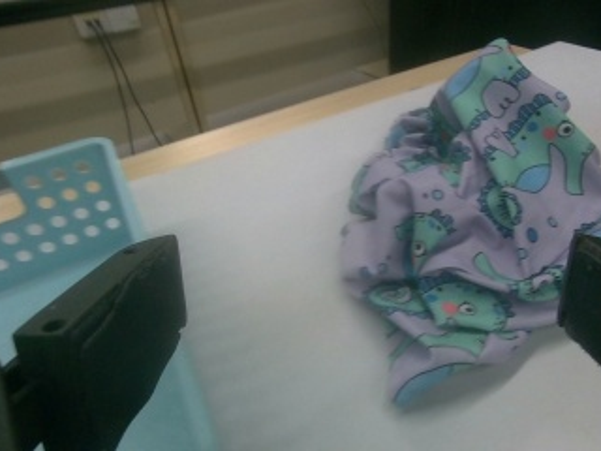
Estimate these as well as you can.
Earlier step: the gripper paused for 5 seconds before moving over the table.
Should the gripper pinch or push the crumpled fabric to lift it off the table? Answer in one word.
Pinch
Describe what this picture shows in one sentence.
A crumpled purple cloth with green cartoon creatures lies on a white table near a light blue plastic basket, with dark gripper fingers at the left and right edges.
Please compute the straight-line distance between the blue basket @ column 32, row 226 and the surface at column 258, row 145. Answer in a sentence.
The 3D distance between the blue basket @ column 32, row 226 and the surface at column 258, row 145 comes to 21.0 centimetres.
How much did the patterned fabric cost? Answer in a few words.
Can't tell from the photo.
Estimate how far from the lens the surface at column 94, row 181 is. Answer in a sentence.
The surface at column 94, row 181 lies at roughly 28.4 centimetres from the camera.
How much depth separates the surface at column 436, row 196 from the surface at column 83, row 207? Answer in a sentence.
Subtracting the depth of the surface at column 436, row 196 from that of the surface at column 83, row 207 gives 7.2 centimetres.
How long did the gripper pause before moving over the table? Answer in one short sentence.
The gripper paused for 5 seconds.
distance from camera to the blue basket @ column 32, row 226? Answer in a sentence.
From the lens, the blue basket @ column 32, row 226 is about 28.3 centimetres away.
